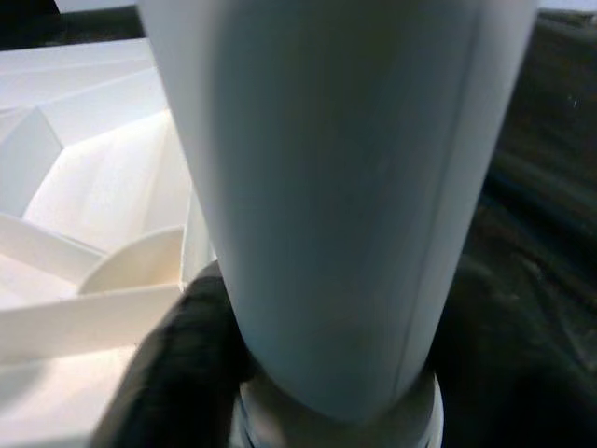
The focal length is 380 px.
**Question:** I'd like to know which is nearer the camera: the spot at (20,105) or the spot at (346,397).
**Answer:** The spot at (346,397).

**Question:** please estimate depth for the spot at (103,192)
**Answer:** 230 mm.

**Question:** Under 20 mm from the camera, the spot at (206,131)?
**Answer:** No.

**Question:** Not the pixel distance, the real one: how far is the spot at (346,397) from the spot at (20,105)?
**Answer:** 341 mm.

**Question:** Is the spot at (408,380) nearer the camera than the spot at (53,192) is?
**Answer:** Yes.

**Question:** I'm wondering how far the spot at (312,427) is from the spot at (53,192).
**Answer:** 233 mm.

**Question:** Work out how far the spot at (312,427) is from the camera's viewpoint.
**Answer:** 66 mm.

